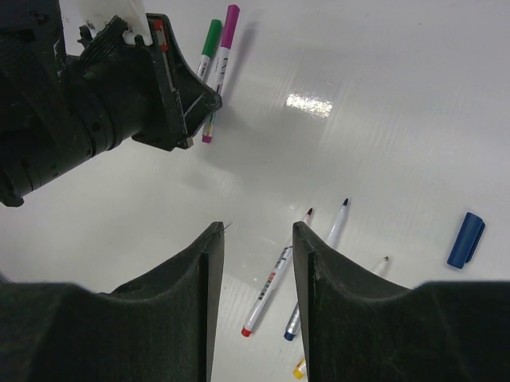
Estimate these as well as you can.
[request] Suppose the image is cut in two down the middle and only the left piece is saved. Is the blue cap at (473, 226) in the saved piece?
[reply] no
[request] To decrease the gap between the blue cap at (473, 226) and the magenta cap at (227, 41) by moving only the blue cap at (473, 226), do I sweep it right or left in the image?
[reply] left
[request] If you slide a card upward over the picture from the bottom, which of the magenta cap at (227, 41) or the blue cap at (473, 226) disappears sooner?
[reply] the blue cap
